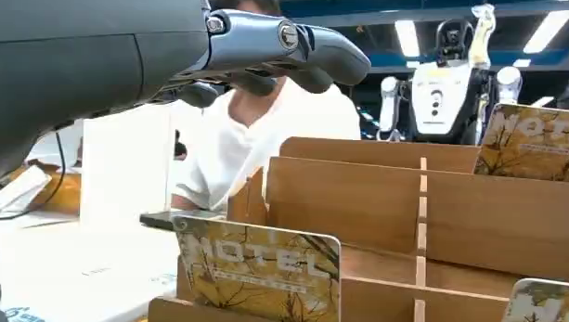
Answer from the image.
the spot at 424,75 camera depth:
6.8 feet
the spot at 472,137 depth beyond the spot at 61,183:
4.4 feet
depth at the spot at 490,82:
6.6 feet
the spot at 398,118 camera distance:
7.5 feet
